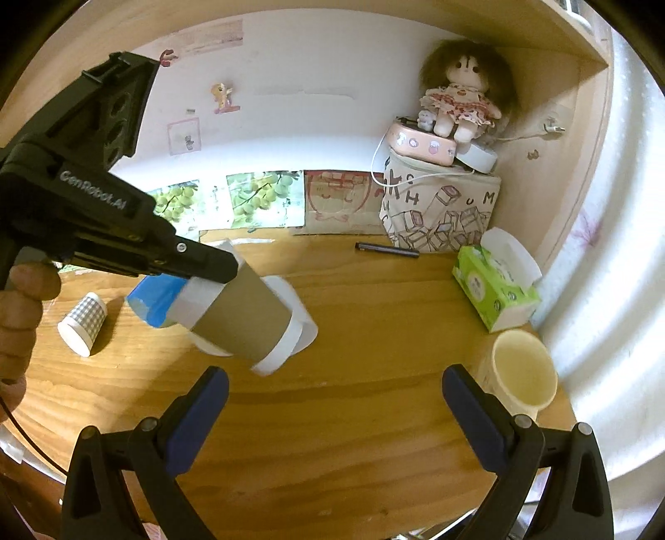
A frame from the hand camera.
- Depth reading at the spot at <138, 148>? No need to be exact.
- 34 centimetres
- Camera-wise, the spot at <371, 84> or the spot at <251, 295>, which is closer?
- The spot at <251, 295>
- Estimate the distance from the camera to the spot at <505, 425>. No need to be exact.
- 6 centimetres
